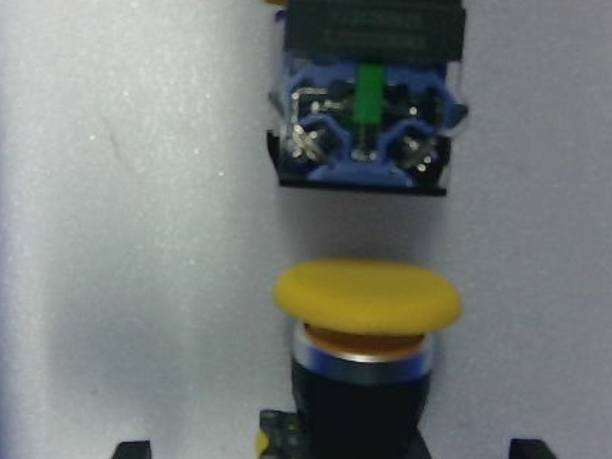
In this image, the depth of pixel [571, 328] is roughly 0.162 m.
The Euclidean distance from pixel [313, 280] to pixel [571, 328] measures 0.067 m.
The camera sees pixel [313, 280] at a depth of 0.143 m.
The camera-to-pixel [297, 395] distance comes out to 0.142 m.
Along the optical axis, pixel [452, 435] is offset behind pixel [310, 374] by 0.030 m.
